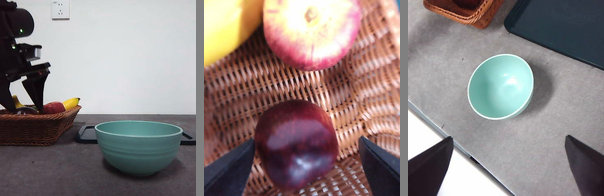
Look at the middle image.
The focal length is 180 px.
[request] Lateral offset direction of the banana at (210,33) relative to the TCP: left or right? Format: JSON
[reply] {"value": "left"}
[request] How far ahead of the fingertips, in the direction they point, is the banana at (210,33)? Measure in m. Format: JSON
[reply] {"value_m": 0.026}
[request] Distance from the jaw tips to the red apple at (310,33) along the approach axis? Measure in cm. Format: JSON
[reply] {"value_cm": 2.0}
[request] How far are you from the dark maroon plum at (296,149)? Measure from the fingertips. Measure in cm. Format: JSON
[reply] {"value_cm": 1.0}
